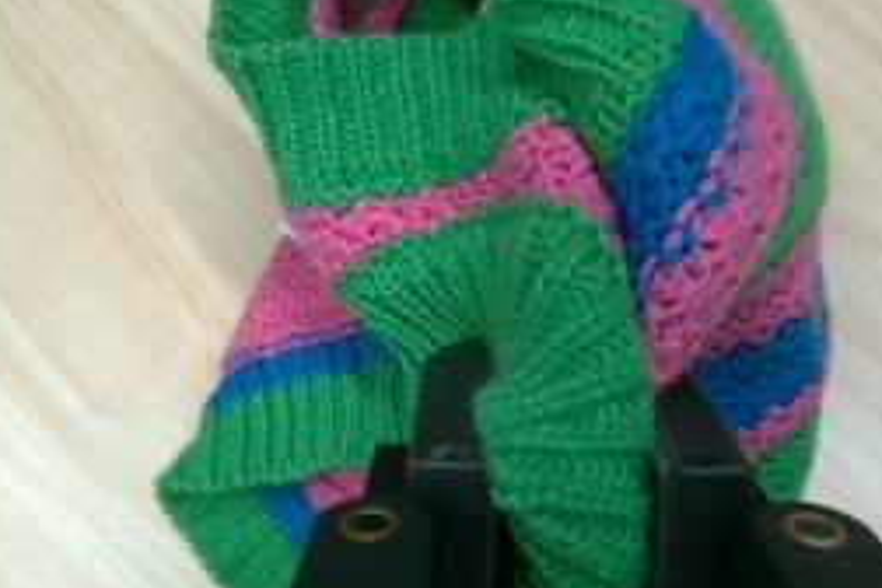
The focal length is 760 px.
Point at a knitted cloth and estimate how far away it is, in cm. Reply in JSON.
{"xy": [519, 89], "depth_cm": 9.5}
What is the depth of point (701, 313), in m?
0.086
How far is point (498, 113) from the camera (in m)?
0.097
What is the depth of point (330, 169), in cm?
10.5
